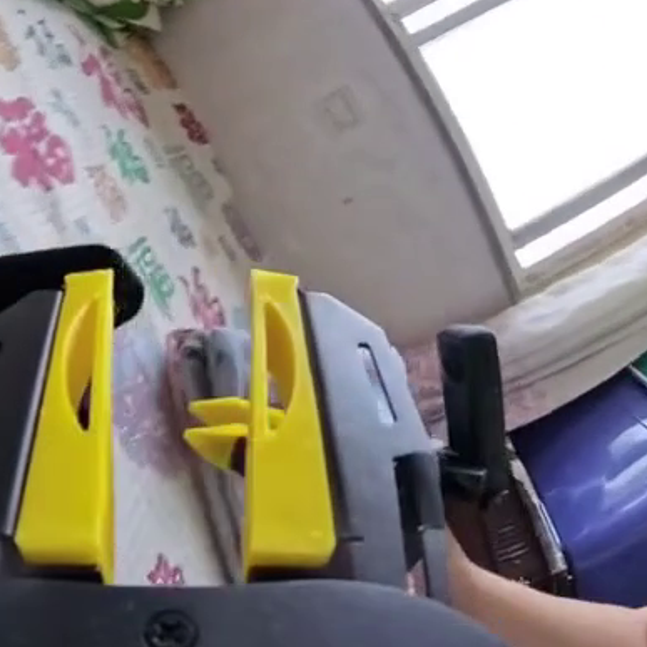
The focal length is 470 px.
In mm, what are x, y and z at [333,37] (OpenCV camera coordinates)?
(58, -677, 1015)

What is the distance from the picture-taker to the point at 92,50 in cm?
68.8

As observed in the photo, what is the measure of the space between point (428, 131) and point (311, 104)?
11.59 inches

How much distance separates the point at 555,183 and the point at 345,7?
814mm

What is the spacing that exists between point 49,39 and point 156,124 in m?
0.310

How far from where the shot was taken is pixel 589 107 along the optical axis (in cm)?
126.3

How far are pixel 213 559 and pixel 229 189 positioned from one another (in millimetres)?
914

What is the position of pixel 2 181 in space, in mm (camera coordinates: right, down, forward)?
(-288, -128, 345)

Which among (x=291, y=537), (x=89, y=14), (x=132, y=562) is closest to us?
(x=291, y=537)

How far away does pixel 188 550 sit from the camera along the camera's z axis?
0.409 metres

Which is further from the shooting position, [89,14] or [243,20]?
[243,20]

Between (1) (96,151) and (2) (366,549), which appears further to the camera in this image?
(1) (96,151)

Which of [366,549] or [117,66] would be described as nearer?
[366,549]

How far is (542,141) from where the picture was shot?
4.291 ft

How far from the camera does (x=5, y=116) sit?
14.98 inches

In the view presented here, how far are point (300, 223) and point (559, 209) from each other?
0.825 meters

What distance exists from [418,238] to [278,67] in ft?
1.794

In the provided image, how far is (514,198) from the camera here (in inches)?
54.30

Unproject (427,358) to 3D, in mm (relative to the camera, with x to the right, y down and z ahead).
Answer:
(254, 86, 1159)

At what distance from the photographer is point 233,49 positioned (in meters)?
1.025

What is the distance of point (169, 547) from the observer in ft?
1.264

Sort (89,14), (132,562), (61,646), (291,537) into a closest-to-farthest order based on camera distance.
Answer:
(61,646)
(291,537)
(132,562)
(89,14)

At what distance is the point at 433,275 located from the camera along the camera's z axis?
4.000 feet
